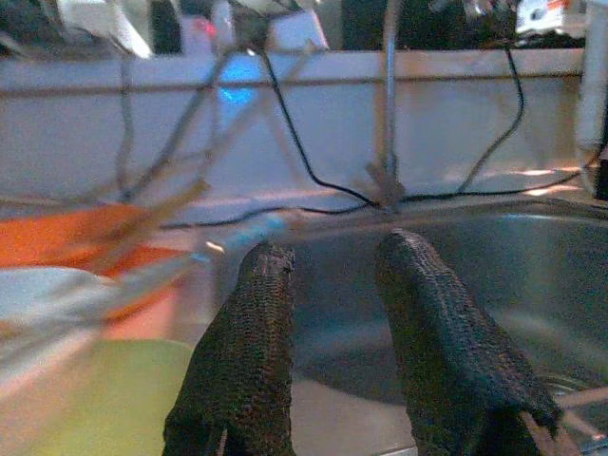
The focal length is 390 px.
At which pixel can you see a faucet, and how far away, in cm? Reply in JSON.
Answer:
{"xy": [388, 114], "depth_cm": 54.0}

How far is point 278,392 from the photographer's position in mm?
63

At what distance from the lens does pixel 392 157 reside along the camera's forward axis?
0.553 meters

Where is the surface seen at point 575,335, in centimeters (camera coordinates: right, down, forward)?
(35.5, 14.1, 50.4)

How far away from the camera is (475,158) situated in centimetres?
63.8

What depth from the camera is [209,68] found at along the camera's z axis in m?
0.492

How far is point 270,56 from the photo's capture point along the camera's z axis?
0.503 m

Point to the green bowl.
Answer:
(104, 389)

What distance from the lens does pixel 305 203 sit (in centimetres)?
57.9

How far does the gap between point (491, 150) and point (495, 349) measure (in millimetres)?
659

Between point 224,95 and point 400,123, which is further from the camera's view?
point 400,123

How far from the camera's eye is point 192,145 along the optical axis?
20.47 inches

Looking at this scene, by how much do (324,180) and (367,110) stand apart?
4.75 inches

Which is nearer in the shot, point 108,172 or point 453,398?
point 453,398

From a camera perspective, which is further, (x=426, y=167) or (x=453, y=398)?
(x=426, y=167)

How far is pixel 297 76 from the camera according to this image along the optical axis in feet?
1.705

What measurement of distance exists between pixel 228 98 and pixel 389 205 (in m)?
0.272

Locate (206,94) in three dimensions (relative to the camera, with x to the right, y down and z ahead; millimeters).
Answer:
(-133, -178, 504)

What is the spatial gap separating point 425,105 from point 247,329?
0.599 metres
